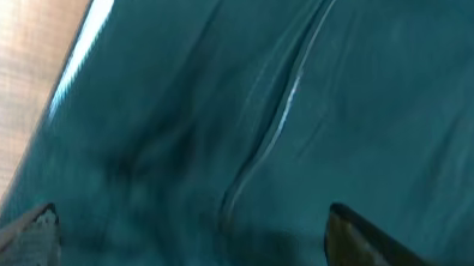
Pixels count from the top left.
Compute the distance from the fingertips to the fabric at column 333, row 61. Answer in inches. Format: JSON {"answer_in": 5.7}
